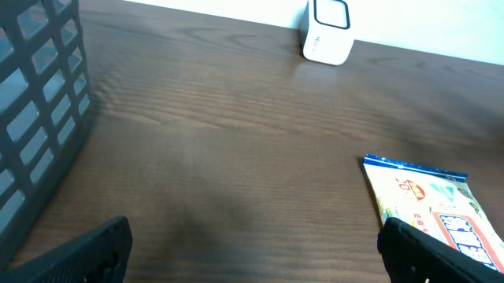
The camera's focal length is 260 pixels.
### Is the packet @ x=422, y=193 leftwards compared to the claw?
no

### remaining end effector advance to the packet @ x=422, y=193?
15.7 cm in the pointing direction.

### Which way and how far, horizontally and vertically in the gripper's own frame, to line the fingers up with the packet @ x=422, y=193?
It's 18.8 cm to the right and 10.3 cm down in the gripper's frame.

